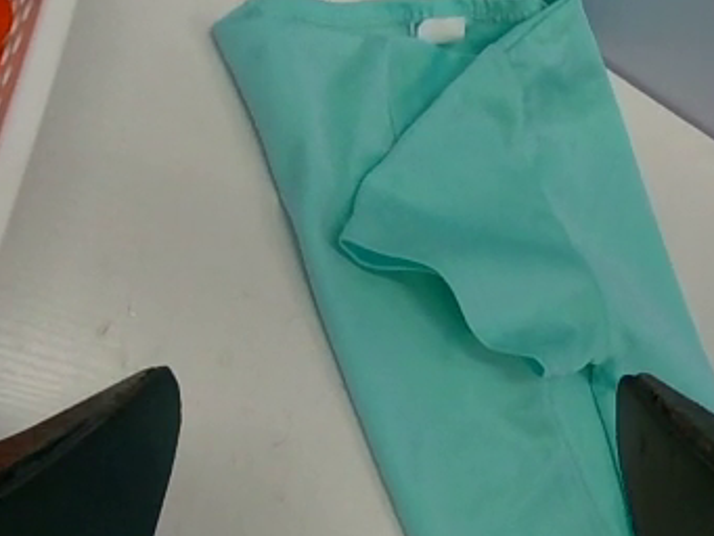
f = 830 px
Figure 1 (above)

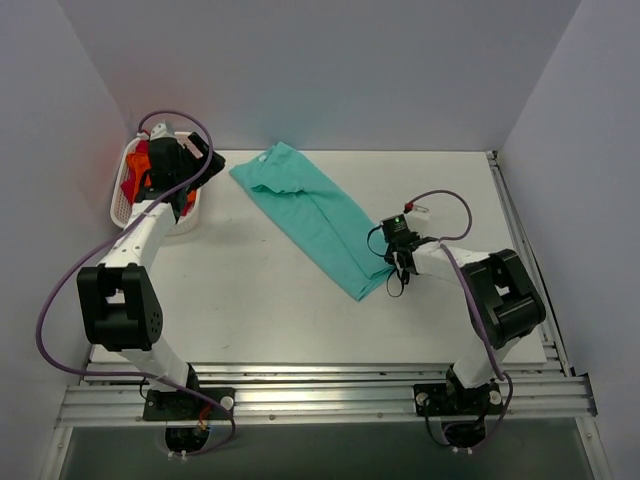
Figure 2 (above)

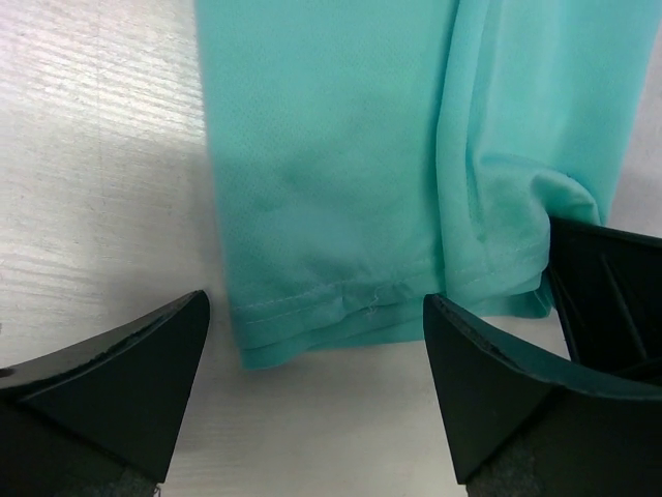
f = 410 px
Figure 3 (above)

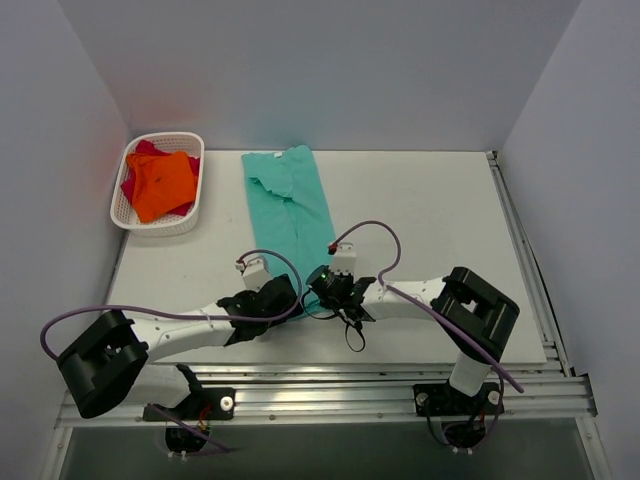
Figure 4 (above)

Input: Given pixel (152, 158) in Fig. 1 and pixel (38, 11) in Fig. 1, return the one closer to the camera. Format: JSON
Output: {"value": "pixel (38, 11) in Fig. 1"}
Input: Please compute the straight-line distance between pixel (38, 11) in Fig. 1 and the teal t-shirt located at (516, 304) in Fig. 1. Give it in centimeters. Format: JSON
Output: {"value_cm": 25.8}
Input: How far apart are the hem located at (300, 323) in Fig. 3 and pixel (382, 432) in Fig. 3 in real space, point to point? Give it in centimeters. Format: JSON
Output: {"value_cm": 7.7}
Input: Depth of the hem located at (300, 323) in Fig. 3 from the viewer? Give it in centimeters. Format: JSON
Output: {"value_cm": 16.2}
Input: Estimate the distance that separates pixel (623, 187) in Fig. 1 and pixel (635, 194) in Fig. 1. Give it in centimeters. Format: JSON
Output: {"value_cm": 0.9}
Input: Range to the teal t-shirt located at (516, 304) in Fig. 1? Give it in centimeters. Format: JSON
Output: {"value_cm": 41.9}
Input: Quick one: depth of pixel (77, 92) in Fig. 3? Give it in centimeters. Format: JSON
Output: {"value_cm": 12.5}
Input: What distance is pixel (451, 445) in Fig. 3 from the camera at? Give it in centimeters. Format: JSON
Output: {"value_cm": 11.7}
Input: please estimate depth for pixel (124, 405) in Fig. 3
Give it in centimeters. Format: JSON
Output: {"value_cm": 9.1}
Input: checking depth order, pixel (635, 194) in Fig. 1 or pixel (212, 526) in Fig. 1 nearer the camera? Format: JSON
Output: {"value": "pixel (212, 526) in Fig. 1"}
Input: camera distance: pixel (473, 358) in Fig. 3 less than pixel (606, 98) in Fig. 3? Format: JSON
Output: {"value": true}
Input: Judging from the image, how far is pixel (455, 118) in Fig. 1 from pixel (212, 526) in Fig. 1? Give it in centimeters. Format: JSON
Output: {"value_cm": 22.7}
